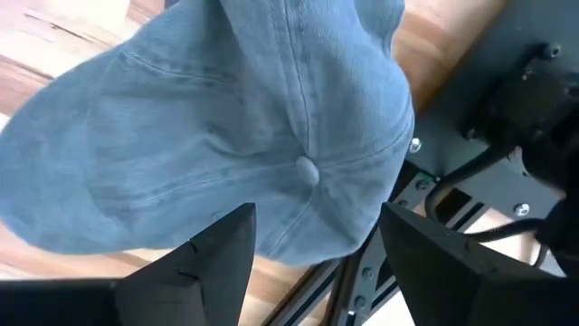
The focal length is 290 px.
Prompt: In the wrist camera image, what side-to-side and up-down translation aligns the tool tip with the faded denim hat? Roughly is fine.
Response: 4 centimeters left, 3 centimeters up

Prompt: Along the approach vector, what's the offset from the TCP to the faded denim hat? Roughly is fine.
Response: 6 centimeters

